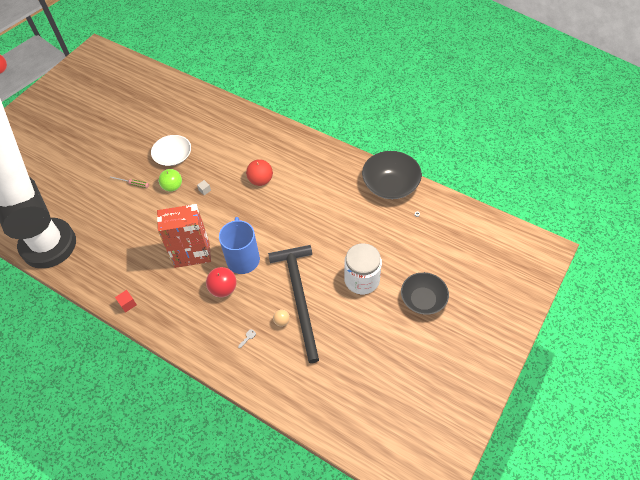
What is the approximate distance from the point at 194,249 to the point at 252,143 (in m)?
0.427

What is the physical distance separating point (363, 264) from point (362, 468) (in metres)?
0.446

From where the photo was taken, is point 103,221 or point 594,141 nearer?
point 103,221

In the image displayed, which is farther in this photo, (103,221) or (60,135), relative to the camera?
(60,135)

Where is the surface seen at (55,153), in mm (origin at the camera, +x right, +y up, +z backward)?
(-774, 253, -1794)

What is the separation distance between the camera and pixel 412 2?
326.2 cm

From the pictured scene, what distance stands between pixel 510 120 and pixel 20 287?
7.182 feet

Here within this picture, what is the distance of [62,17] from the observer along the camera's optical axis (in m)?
3.289

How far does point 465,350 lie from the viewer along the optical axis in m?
1.421

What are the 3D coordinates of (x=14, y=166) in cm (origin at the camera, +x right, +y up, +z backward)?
(-66.4, 16.0, -133.4)

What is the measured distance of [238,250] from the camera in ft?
4.784

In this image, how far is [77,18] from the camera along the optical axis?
129.13 inches

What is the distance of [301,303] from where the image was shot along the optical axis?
1472mm

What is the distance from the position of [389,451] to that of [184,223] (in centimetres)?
68.6

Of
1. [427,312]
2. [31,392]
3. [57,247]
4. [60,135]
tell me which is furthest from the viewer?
[31,392]

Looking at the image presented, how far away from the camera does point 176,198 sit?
169.0 centimetres

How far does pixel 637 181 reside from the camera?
2568 millimetres
